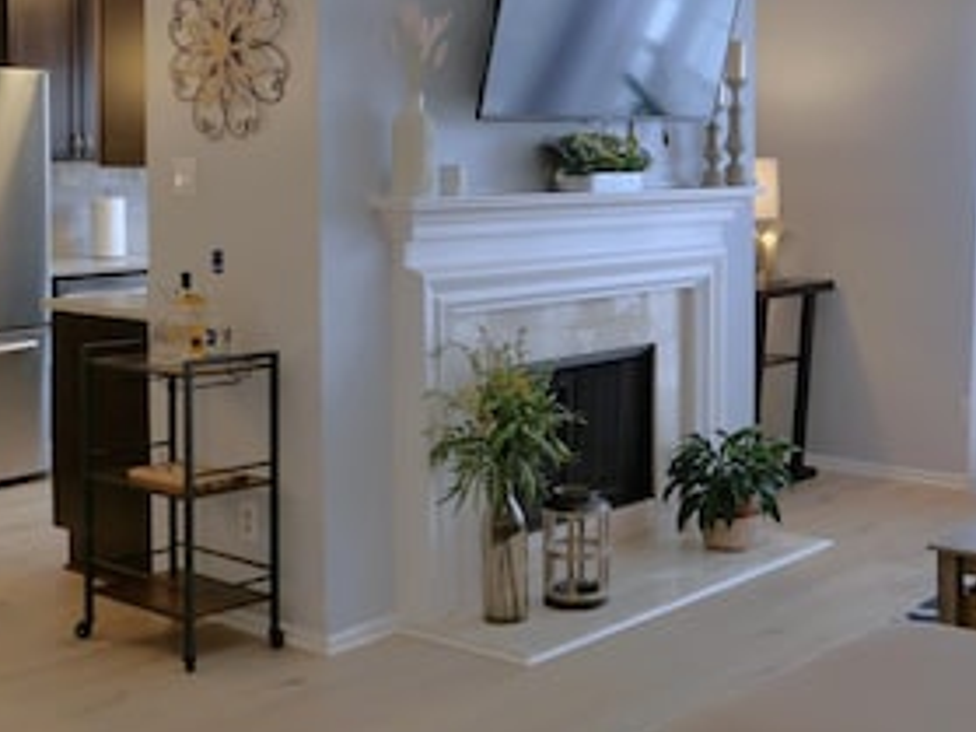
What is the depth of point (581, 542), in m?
5.023
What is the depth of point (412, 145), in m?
4.711
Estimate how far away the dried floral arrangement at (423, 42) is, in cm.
474.6
